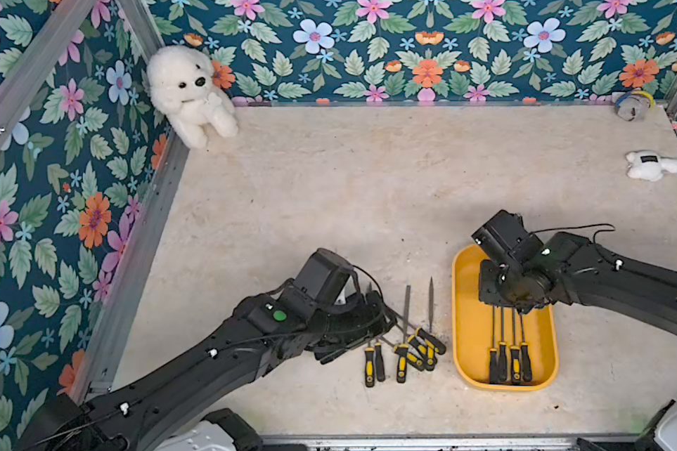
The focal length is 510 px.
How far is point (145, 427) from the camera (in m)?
0.449
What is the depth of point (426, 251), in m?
0.989
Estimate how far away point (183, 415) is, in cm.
49.2
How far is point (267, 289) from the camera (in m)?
0.941
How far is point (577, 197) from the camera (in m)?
1.069
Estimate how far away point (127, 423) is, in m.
0.443
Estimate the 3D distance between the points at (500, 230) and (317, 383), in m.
0.404
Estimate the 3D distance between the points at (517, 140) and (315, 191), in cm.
47.1
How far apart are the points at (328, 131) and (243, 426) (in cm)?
65.3
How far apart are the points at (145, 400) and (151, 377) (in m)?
0.031
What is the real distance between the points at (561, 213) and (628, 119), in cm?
31.6
